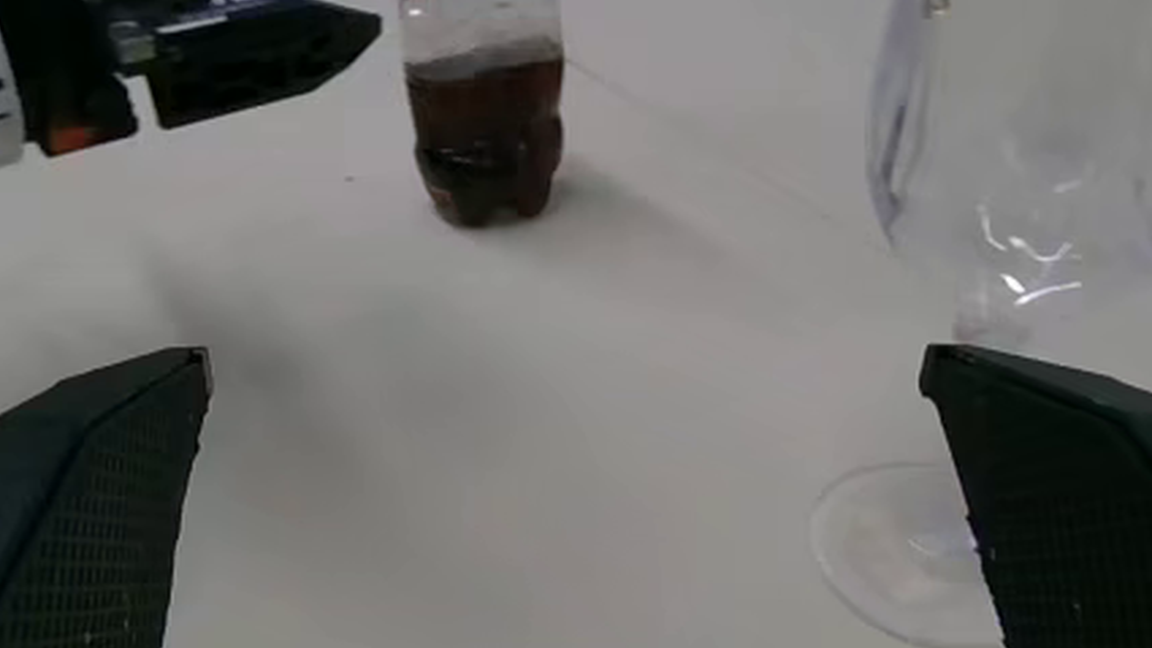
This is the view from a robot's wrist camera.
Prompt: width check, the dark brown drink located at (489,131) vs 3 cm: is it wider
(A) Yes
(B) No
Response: (A)

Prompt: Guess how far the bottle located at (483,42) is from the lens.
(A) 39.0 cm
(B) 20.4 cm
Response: (A)

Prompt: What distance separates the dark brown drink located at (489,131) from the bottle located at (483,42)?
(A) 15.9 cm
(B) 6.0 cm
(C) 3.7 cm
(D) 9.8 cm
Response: (C)

